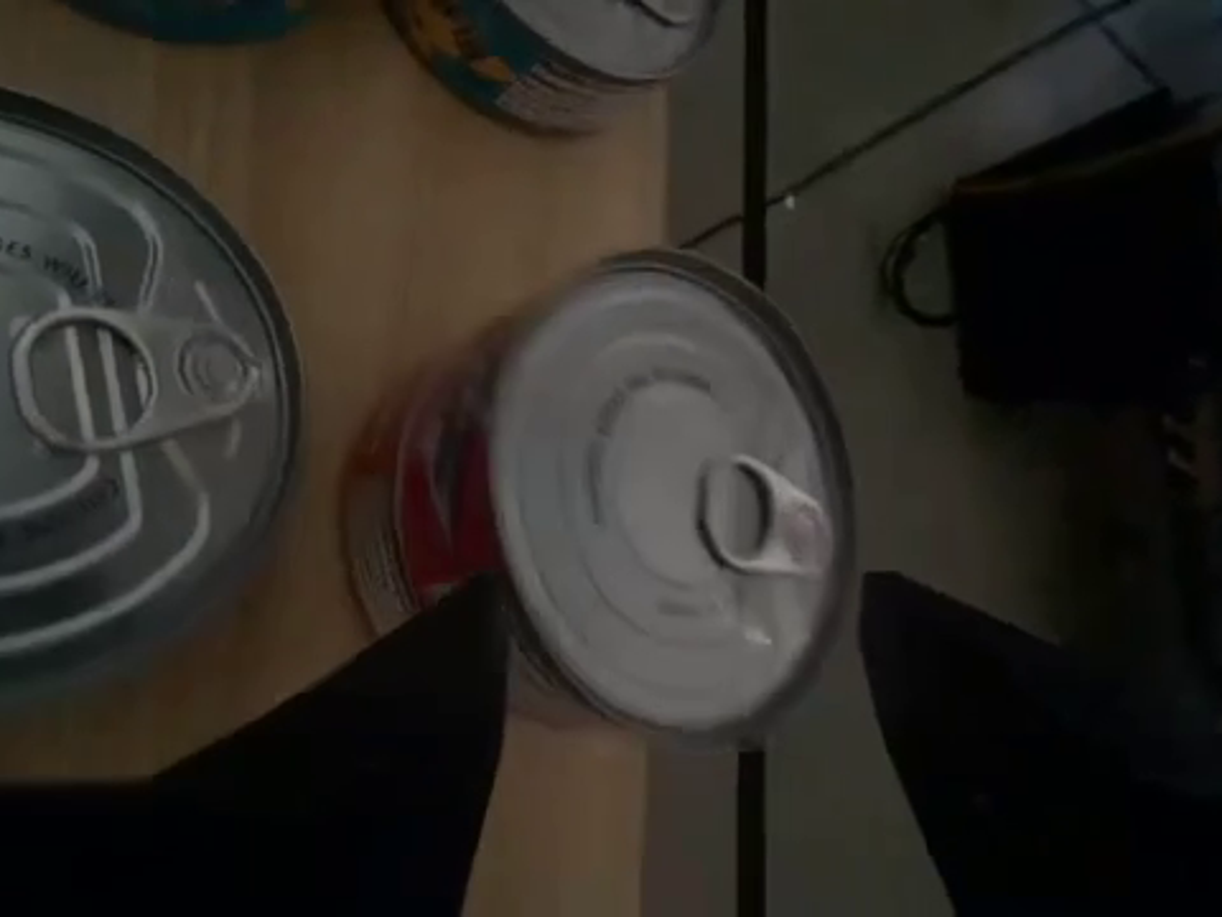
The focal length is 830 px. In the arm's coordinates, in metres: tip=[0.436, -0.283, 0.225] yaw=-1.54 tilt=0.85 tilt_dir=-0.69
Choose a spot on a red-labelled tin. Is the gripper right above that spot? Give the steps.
Red-labelled tin: pixel (640, 497)
Spot straight below the gripper: (601, 610)
Offset right in the picture ≈ 0.007 m
Offset up in the picture ≈ 0.018 m
Picture right, in the arm's axes = (cos(yaw), sin(yaw)) = (cos(-1.54), sin(-1.54)) = (0.031, -1.000)
Picture up, in the arm's axes = (-sin(yaw), cos(yaw)) = (1.000, 0.031)
Move = offset right × picture right + offset up × picture up = 0.007 × (0.031, -1.000) + 0.018 × (1.000, 0.031) = (0.018, -0.006) m
Target = tip + move = (0.436, -0.283) + (0.018, -0.006) = (0.454, -0.289) m
Distance to move = √(0.018² + (-0.006)²) = 0.019 m
Lined up (within 0.02 m)? 0.019 < 0.02, so yes
